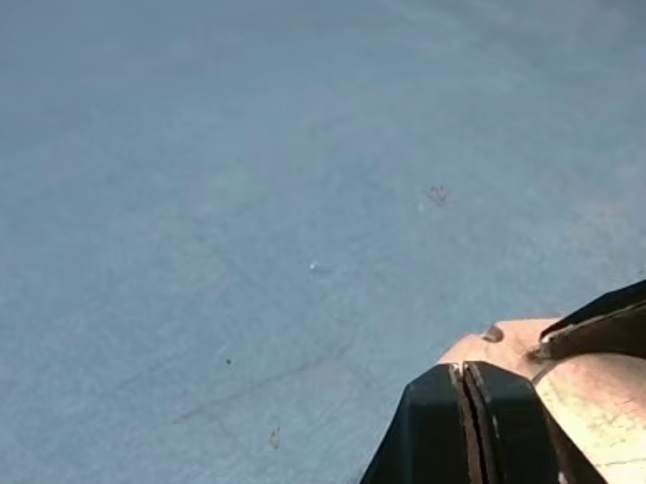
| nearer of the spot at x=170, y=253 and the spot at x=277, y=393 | spot at x=277, y=393 |
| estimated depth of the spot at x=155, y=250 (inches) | 8 |
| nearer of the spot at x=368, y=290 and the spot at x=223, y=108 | spot at x=368, y=290 |
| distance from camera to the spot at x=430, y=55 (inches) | 13 |
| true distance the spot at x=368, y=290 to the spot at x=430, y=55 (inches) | 6 |
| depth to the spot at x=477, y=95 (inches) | 12 |
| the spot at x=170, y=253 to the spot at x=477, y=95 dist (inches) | 7 |
